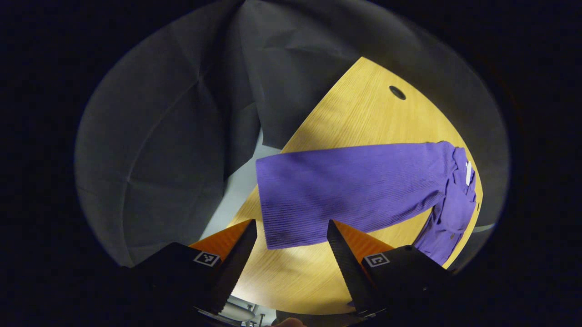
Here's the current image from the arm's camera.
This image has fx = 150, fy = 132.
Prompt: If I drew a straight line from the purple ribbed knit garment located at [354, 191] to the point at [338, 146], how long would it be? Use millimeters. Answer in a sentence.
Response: Measured in 3D, the distance from the purple ribbed knit garment located at [354, 191] to the point at [338, 146] is 77 millimeters.

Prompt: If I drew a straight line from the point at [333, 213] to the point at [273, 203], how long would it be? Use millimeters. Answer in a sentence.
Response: Measured in 3D, the distance from the point at [333, 213] to the point at [273, 203] is 77 millimeters.

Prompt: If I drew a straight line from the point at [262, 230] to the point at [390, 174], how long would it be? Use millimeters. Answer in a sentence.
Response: Measured in 3D, the distance from the point at [262, 230] to the point at [390, 174] is 214 millimeters.

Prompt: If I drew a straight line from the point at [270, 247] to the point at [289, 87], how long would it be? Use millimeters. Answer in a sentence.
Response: Measured in 3D, the distance from the point at [270, 247] to the point at [289, 87] is 533 millimeters.

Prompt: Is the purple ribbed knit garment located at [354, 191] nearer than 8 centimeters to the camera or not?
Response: No.

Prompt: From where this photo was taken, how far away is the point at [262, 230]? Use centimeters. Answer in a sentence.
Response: In this image, the depth of the point at [262, 230] is roughly 16.5 centimeters.

